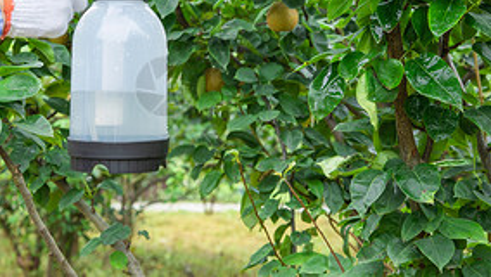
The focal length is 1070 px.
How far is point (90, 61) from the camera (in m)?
1.247
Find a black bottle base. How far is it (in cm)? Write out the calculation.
Pixel: (118, 156)
Edges: (71, 156), (166, 156)
Apparent span = 166 − 71 = 95 px
True span ≈ 10.5 cm
Distance = focal length × true span / apparent span = 1070 × 10.5 / 95 = 118.3 cm
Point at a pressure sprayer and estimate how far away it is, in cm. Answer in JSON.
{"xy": [123, 59], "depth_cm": 122.9}
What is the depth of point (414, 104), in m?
1.286
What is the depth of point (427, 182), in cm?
124.9
